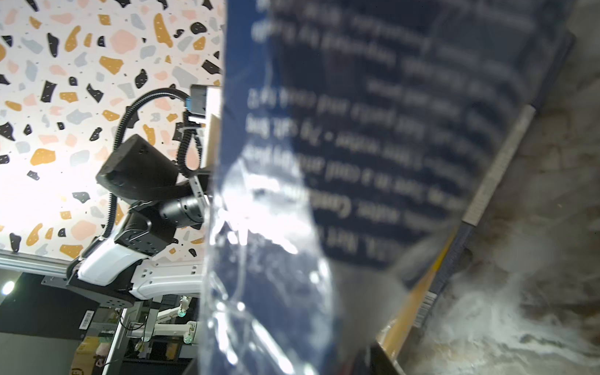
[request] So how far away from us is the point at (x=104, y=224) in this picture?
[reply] Roughly 697 mm.
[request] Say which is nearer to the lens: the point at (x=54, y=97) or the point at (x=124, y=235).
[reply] The point at (x=124, y=235), it seems.
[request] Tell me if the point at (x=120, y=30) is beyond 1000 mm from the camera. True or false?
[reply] False.
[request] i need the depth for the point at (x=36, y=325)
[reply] Depth: 699 mm.
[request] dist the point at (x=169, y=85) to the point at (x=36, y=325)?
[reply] Close to 768 mm.
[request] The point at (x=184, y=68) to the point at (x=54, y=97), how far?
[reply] It's about 332 mm.
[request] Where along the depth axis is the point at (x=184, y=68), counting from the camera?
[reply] Estimated at 668 mm.
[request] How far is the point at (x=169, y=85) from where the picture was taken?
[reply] It's 668 mm away.
